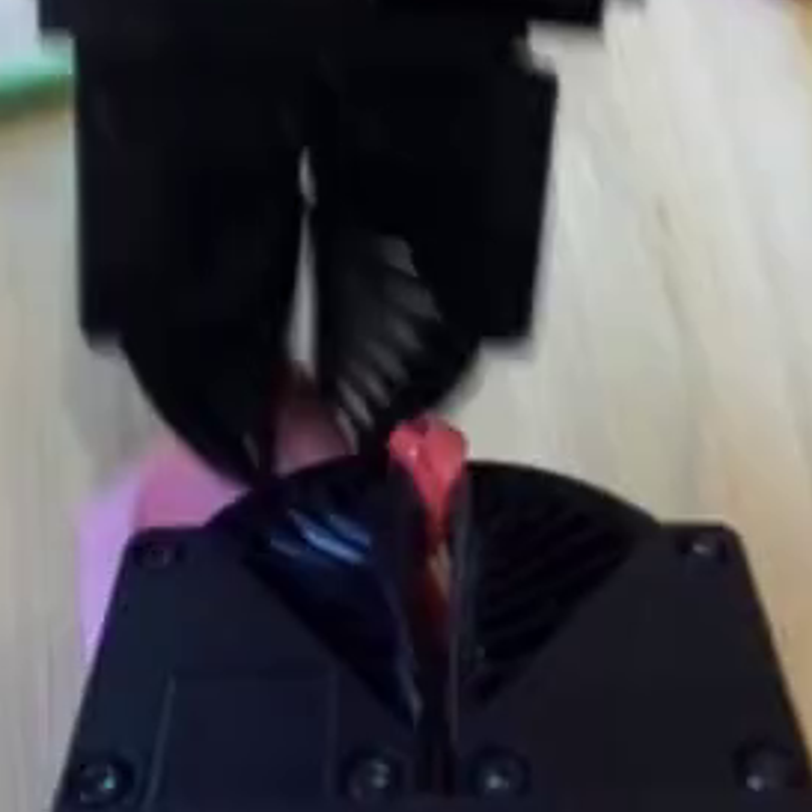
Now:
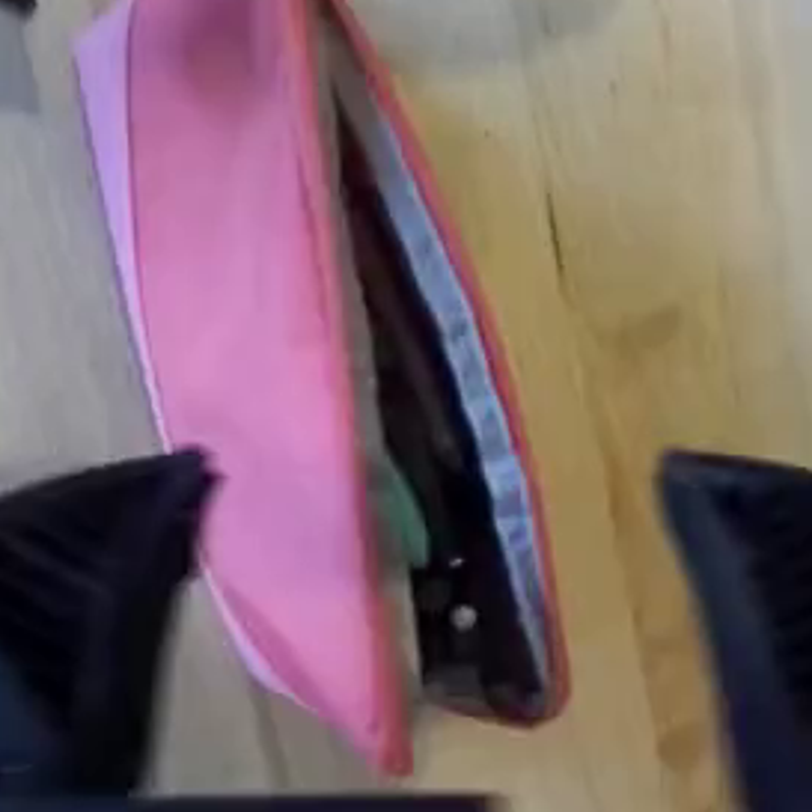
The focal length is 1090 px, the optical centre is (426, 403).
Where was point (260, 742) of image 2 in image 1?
out of view
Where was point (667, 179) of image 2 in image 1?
hidden
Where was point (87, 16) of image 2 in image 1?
[115, 465]
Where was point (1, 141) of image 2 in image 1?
out of view
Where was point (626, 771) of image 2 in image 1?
out of view
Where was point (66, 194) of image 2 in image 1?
[53, 648]
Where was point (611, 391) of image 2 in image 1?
out of view
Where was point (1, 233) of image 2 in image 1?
out of view
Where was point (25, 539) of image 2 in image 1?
on the gripper
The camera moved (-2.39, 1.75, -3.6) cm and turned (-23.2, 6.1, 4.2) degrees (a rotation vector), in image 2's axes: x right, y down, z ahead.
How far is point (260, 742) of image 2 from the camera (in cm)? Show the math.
In image 1: out of view, so can't triangulate
Estimated depth ≈ 33.6 cm
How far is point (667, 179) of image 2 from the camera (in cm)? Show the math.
In image 1: hidden, so can't triangulate
Estimated depth ≈ 39.2 cm
